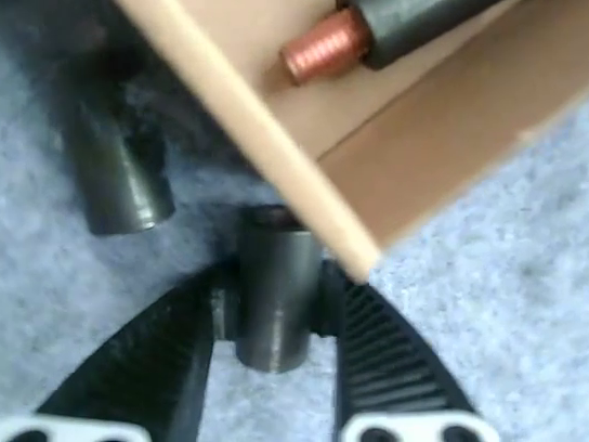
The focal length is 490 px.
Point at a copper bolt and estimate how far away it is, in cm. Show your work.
Pixel: (336, 43)
Edge pixels: (287, 71), (366, 26)
Size in the image = sqrt((366 - 287)**2 + (71 - 26)**2) = 91 px
True size ~ 1.7 cm
Depth = focal length * true size / size in the image = 490 * 1.7 / 91 = 9.2 cm
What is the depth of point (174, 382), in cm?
8.4
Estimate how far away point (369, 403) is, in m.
0.081
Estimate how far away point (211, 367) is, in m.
0.124
